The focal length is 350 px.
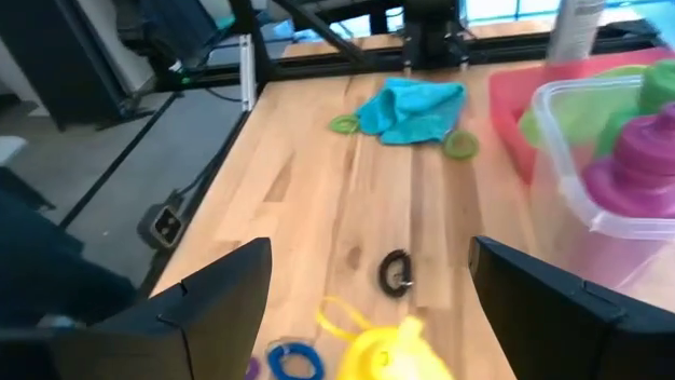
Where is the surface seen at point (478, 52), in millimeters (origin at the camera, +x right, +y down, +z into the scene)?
(276, -269, 677)

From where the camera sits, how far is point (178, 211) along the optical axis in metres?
0.503

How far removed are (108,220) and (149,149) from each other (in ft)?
1.964

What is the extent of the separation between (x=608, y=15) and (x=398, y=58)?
1.395 ft

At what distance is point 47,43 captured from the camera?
2.293 m

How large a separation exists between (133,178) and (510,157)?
2.159 m

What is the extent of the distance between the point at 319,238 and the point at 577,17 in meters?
0.477

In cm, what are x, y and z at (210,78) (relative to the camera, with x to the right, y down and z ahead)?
(-29.6, -26.1, 82.0)

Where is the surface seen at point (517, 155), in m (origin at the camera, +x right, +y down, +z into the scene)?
(0.238, -0.045, 0.458)

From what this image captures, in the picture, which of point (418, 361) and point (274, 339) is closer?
point (418, 361)

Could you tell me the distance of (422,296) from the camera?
0.372 m

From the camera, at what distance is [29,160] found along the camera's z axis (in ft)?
8.036

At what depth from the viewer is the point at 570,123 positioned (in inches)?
14.09

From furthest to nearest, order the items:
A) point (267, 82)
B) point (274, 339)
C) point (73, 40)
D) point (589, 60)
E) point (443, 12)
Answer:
point (73, 40) > point (267, 82) > point (443, 12) > point (589, 60) > point (274, 339)

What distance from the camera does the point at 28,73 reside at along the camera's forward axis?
244.2 cm

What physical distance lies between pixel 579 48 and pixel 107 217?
6.965ft

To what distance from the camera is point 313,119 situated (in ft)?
2.119

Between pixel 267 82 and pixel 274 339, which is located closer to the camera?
pixel 274 339

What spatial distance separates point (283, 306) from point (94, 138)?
2.735 metres

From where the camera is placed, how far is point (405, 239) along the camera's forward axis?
426 mm

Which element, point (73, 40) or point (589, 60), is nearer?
point (589, 60)

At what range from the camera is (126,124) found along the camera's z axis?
2561mm

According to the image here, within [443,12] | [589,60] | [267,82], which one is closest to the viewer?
[589,60]
